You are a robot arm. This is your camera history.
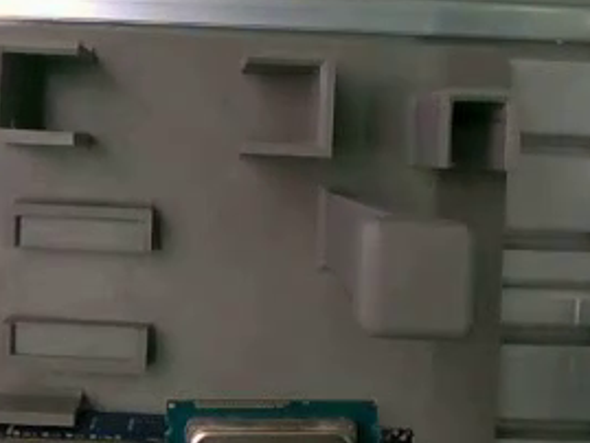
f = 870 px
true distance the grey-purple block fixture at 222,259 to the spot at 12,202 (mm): 88
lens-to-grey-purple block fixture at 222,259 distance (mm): 354
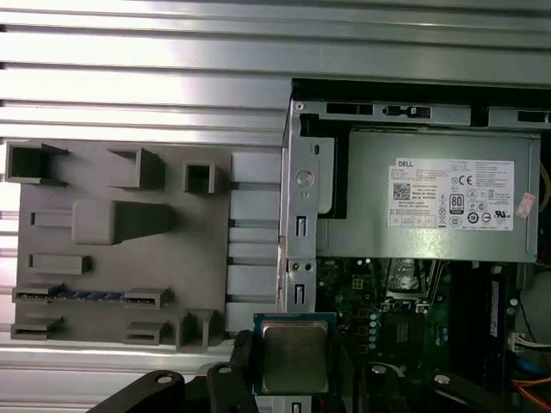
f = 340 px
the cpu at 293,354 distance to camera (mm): 145
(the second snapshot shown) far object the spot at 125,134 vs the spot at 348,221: spot at 125,134
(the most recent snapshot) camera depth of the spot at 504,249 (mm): 207
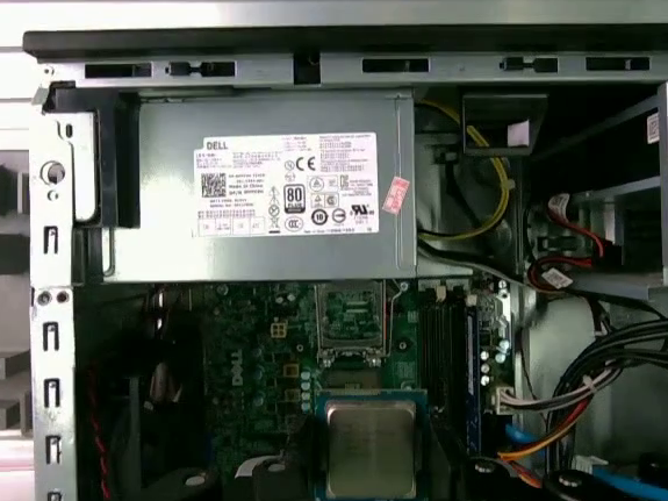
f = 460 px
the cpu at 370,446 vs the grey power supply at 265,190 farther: grey power supply
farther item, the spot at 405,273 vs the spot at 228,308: spot at 228,308
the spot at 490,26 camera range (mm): 182
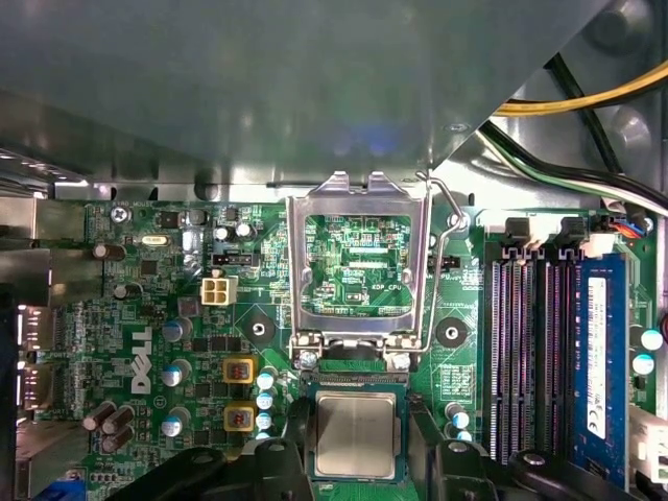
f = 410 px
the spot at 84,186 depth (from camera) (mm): 172
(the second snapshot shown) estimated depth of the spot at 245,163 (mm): 361
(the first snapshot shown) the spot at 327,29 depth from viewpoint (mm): 357
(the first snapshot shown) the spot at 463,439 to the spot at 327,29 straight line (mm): 178
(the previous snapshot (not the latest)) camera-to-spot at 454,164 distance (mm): 346
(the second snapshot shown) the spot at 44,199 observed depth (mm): 351
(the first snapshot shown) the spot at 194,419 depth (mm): 154
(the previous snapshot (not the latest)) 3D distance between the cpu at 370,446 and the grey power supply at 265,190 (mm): 109
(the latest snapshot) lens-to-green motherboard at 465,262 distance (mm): 162
